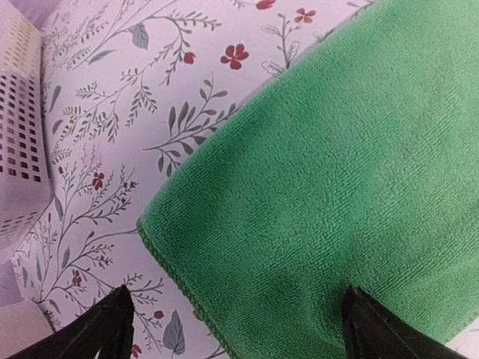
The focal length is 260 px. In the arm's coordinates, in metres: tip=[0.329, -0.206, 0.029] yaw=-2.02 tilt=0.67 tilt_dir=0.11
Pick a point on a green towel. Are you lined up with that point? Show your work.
Green towel: pixel (338, 183)
Spot straight below the gripper: (251, 292)
Error right in the picture: about 0.037 m
Error up in the picture: about 0.049 m
Picture right, in the arm's axes = (cos(yaw), sin(yaw)) = (cos(-2.02), sin(-2.02)) = (-0.434, -0.901)
Picture up, in the arm's axes = (-sin(yaw), cos(yaw)) = (0.901, -0.434)
Move = error right * picture right + error up * picture up = 0.037 * (-0.434, -0.901) + 0.049 * (0.901, -0.434) = (0.028, -0.055) m
Goal = tip + move = (0.329, -0.206) + (0.028, -0.055) = (0.357, -0.261) m
Distance to move = sqrt(0.028^2 + (-0.055)^2) = 0.062 m
Lined up (within 0.02 m)? 0.062 >= 0.02, so no
